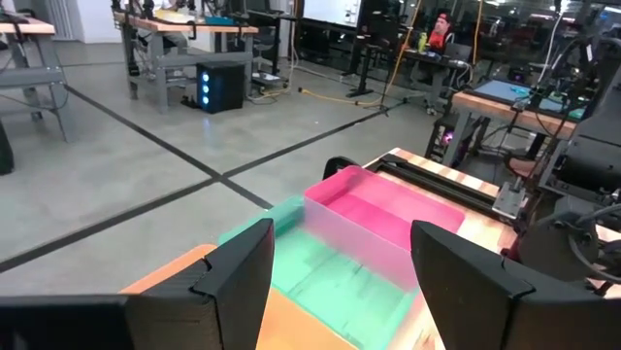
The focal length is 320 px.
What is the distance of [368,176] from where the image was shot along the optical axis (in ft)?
2.250

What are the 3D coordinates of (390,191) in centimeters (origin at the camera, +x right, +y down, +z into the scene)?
(16.1, 2.7, 65.8)

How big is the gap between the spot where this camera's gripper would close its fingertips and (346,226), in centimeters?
41.1

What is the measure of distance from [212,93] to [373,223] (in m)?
2.853

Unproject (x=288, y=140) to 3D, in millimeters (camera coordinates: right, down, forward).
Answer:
(-228, -340, 2867)

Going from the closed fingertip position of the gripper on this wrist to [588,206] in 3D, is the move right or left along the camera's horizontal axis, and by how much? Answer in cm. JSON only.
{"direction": "right", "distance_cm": 27.1}

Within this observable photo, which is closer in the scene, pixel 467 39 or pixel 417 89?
pixel 467 39

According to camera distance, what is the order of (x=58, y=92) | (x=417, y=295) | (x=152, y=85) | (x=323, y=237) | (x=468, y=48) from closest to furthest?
(x=417, y=295) < (x=323, y=237) < (x=58, y=92) < (x=152, y=85) < (x=468, y=48)

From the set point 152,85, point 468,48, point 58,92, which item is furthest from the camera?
point 468,48

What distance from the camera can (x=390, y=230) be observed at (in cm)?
60.8

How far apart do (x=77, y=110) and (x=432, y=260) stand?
354.3cm

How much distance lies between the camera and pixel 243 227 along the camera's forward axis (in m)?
0.461

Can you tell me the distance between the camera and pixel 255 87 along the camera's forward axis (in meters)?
3.975

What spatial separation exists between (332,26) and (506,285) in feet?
17.824

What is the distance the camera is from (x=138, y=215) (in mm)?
1733

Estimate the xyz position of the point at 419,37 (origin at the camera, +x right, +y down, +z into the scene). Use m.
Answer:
(1.211, -1.603, 3.572)

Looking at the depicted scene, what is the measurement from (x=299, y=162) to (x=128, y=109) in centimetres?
181.3

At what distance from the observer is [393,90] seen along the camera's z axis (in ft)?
15.435

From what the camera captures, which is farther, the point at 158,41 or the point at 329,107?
the point at 329,107

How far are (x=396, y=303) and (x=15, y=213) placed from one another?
2045mm

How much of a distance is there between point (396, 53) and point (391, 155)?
3117 millimetres

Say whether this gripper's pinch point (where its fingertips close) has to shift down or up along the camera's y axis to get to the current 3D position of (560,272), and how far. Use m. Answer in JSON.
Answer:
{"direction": "down", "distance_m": 0.075}

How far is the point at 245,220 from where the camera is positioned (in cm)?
182.8

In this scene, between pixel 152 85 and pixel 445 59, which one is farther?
pixel 445 59

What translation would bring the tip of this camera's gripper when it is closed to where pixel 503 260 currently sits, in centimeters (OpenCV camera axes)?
(3.5, 0.0, -3.6)

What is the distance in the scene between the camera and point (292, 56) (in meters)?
5.195

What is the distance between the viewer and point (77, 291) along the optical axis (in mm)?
1285
